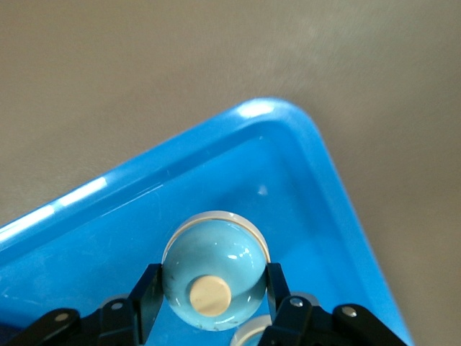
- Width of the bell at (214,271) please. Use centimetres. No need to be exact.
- approximately 5 centimetres
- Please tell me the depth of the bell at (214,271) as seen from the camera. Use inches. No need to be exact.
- approximately 5 inches
